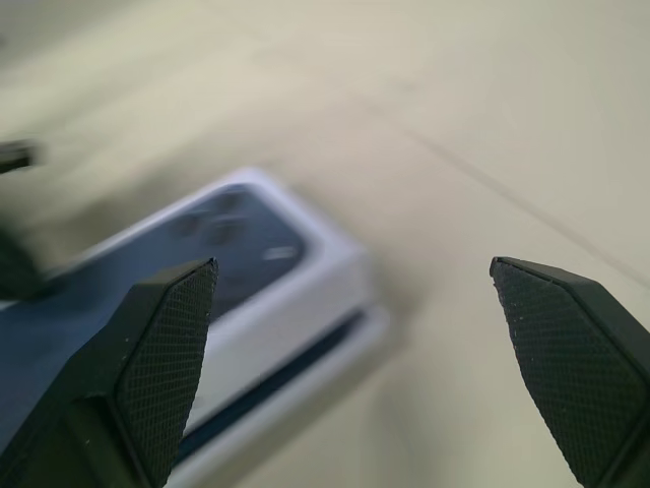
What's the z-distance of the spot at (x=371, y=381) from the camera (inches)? 5.9
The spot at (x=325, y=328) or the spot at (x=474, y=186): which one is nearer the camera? spot at (x=325, y=328)
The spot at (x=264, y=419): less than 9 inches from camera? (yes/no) yes
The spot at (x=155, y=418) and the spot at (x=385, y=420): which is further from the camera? spot at (x=385, y=420)
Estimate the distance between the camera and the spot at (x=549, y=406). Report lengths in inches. 3.0
